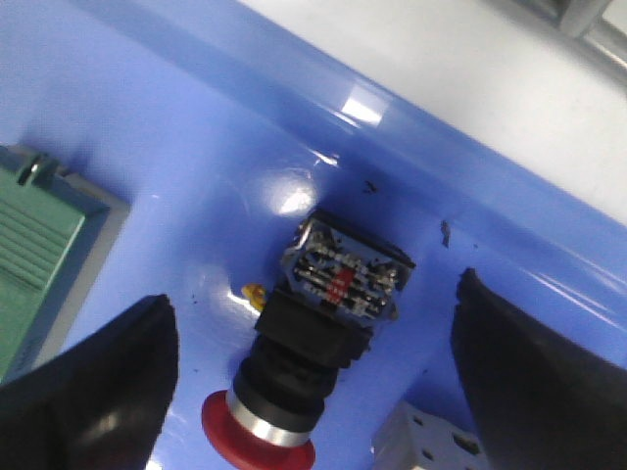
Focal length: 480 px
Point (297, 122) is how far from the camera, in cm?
15.1 cm

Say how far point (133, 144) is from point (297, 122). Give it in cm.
5.9 cm

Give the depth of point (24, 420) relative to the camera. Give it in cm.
6.3 cm

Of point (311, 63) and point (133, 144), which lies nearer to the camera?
point (311, 63)

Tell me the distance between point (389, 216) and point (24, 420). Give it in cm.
12.0 cm

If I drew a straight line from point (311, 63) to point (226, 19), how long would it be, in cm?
2.6 cm

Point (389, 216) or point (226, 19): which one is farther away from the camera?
point (389, 216)

